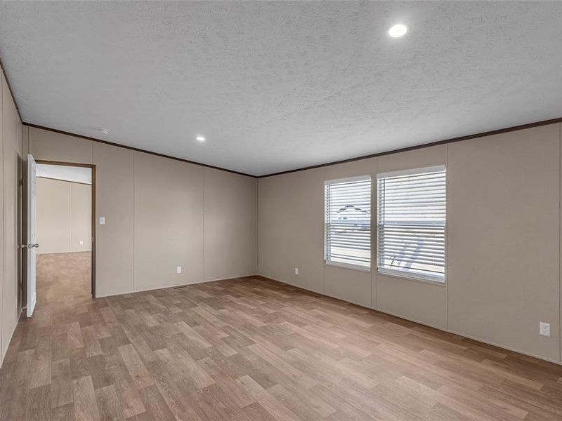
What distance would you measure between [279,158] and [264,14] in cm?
349

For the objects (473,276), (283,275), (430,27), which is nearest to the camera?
(430,27)

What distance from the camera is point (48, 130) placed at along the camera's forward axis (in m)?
4.53

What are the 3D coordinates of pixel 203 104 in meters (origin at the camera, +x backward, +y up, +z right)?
(-3.10, 1.11, -0.82)

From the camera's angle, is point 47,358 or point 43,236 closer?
point 47,358

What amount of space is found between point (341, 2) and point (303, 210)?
4352 mm

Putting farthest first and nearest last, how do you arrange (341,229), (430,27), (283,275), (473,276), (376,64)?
(283,275) > (341,229) > (473,276) > (376,64) > (430,27)

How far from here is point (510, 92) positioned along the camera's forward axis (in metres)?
2.40

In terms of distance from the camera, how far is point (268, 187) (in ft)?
22.1

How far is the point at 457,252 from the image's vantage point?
354 cm

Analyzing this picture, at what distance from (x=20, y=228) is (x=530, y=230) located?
622cm

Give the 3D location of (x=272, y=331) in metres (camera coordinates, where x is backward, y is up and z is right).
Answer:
(-3.58, -1.47, -0.11)

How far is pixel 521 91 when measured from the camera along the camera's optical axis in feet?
7.81

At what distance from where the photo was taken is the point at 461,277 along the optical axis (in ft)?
11.5

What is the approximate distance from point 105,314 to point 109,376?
184 cm

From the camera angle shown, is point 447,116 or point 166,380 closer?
point 166,380

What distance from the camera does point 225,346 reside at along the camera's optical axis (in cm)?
315

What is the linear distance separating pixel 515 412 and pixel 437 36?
8.62 ft

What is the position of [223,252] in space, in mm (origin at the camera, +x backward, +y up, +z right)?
(-6481, -919, -1257)

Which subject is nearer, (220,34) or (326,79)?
(220,34)

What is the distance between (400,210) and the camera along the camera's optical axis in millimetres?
4146

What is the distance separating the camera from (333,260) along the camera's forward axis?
5.20 metres

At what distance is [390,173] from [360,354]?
2494 millimetres
